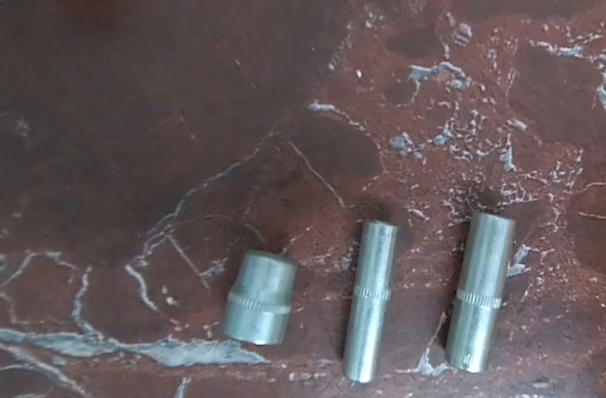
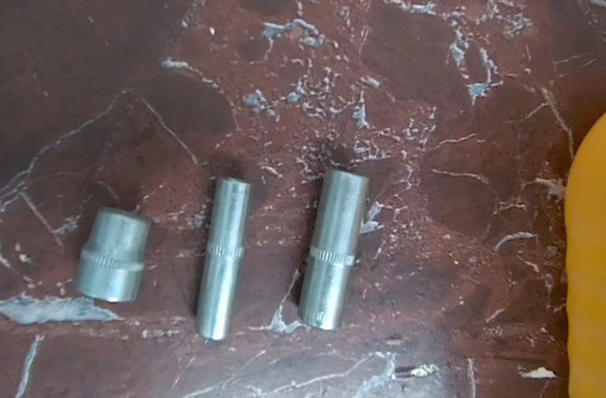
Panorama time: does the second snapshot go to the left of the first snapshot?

no

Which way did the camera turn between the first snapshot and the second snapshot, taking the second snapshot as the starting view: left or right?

left

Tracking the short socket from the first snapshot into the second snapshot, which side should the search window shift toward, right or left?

left

